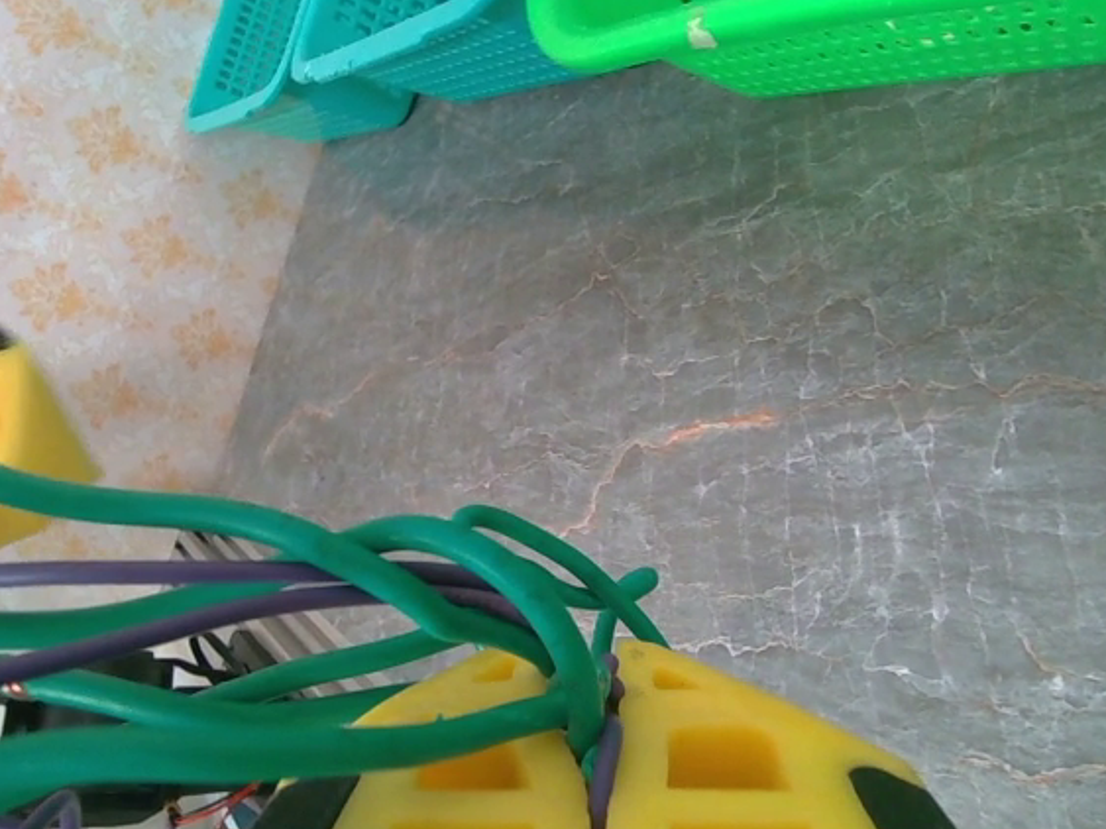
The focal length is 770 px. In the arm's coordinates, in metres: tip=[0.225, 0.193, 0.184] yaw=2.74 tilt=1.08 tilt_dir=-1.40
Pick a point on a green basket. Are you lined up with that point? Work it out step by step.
Green basket: at (765, 10)
Spot straight below the gripper: (604, 681)
Gap right in the image ≈ -0.006 m (measured parallel to the ground, though from here the point appears right of the landing spot)
Gap up in the image ≈ 0.171 m
Image right, in the arm's axes = (cos(yaw), sin(yaw)) = (cos(2.74), sin(2.74)) = (-0.920, 0.391)
Image up, in the arm's axes = (-sin(yaw), cos(yaw)) = (-0.391, -0.920)
Move = gap right * image right + gap up * image up = -0.006 * (-0.920, 0.391) + 0.171 * (-0.391, -0.920) = (-0.061, -0.160) m
Goal = tip + move = (0.225, 0.193) + (-0.061, -0.160) = (0.164, 0.033) m
Length of the move = sqrt((-0.061)^2 + (-0.160)^2) = 0.171 m
Lined up (within 0.02 m)? 0.171 >= 0.02, so no
